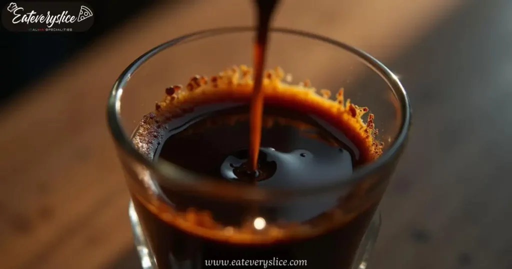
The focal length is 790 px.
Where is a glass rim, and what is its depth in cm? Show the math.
Position in the image: (248, 190)
Endpoints: (110, 128), (409, 122)
Size in pixels = sqrt((409 - 110)^2 + (128 - 122)^2) = 299 px
True size ≈ 5.8 cm
Distance from the camera = focal length * true size / size in pixels = 790 * 5.8 / 299 = 15.3 cm
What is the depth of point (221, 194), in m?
0.144
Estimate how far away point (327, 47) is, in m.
0.188
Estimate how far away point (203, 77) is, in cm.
21.3
